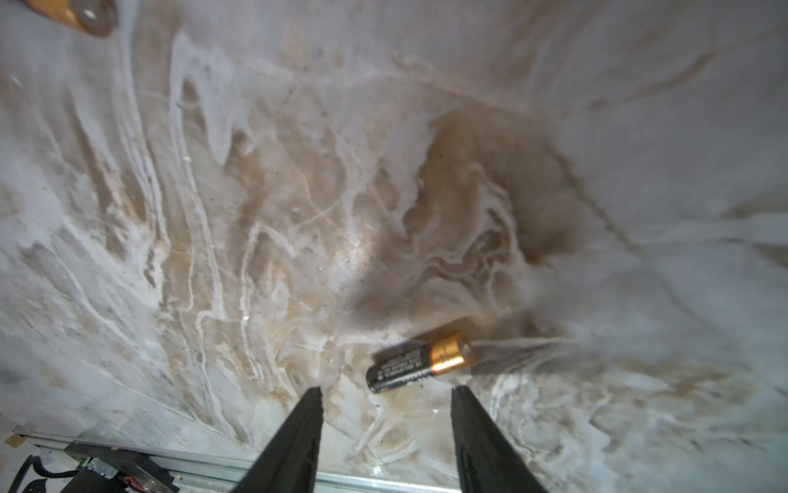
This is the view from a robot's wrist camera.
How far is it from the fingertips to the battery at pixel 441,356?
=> 2.5 cm
